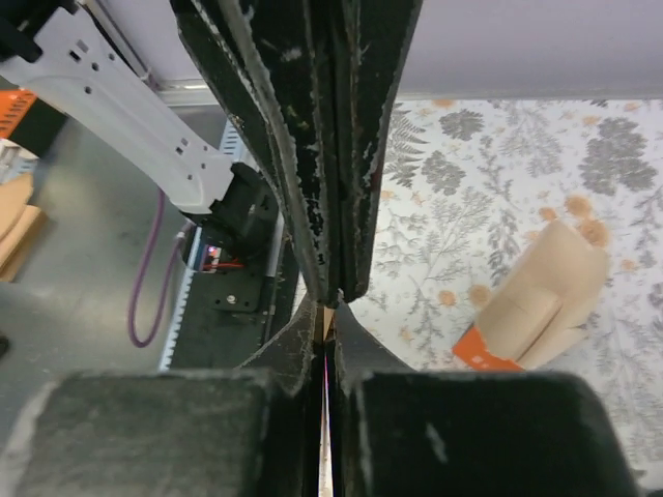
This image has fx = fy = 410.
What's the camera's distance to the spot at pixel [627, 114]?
It's 55.4 centimeters away.
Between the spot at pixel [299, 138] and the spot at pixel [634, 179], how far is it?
Around 60.1 centimeters, point to point.
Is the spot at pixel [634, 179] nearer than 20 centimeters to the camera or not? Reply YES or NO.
NO
